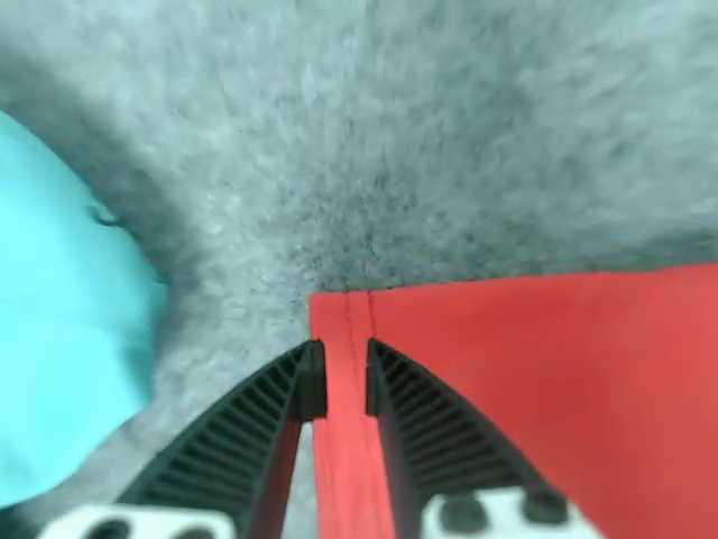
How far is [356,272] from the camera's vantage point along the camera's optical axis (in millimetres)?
154

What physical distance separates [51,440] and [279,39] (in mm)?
127

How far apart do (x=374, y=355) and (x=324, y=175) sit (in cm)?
6.0

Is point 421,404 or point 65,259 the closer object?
point 421,404

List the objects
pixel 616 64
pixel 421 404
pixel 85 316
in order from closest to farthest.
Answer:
pixel 421 404 → pixel 85 316 → pixel 616 64

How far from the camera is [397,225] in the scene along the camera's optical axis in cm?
15.3

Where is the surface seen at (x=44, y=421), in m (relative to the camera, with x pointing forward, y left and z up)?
(0.126, 0.078, -0.037)

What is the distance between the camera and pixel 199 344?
156mm

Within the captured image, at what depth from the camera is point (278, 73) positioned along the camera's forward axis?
0.155m

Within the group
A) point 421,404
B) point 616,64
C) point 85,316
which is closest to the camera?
point 421,404

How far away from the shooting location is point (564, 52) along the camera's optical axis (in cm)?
15.0

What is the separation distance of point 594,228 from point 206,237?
11.6 centimetres

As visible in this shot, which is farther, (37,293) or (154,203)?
(154,203)

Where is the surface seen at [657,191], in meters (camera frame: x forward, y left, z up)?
(0.149, -0.087, 0.023)

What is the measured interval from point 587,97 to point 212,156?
0.372 feet

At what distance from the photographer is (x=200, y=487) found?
0.083 metres

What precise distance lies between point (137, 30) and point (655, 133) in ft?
0.522

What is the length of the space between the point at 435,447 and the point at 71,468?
9.4cm

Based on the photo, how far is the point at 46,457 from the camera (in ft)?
0.412

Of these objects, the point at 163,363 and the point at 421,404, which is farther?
the point at 163,363

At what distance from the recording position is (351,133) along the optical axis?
153 mm

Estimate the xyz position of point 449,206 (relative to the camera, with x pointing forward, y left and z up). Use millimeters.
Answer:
(152, -27, 20)

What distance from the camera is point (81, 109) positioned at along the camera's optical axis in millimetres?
159
